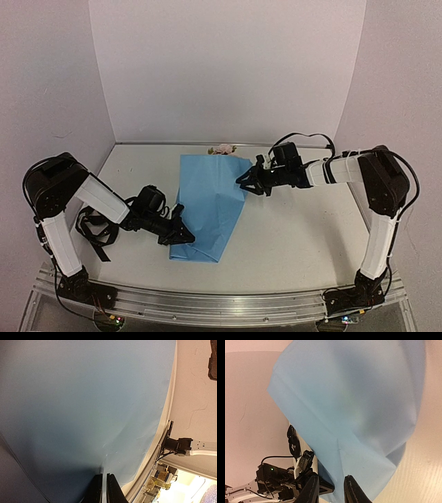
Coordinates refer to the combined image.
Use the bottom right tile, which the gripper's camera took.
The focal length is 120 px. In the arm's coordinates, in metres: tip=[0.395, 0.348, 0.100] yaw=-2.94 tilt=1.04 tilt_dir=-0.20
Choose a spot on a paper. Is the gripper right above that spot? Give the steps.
Paper: pixel (354, 401)
Going straight down, the gripper lands at: (391, 453)
Gap right in the picture ≈ -0.074 m
Gap up in the picture ≈ 0.073 m
Picture right, in the arm's axes = (cos(yaw), sin(yaw)) = (cos(-2.94), sin(-2.94)) = (-0.980, -0.200)
Picture up, in the arm's axes = (-sin(yaw), cos(yaw)) = (0.200, -0.980)
Move = gap right × picture right + gap up × picture up = -0.074 × (-0.980, -0.200) + 0.073 × (0.200, -0.980) = (0.087, -0.057) m
Goal = tip + move = (0.395, 0.348) + (0.087, -0.057) = (0.482, 0.291) m
Distance to move = √(0.087² + (-0.057)²) = 0.104 m
Lined up (within 0.02 m)? 0.104 ≥ 0.02, so no
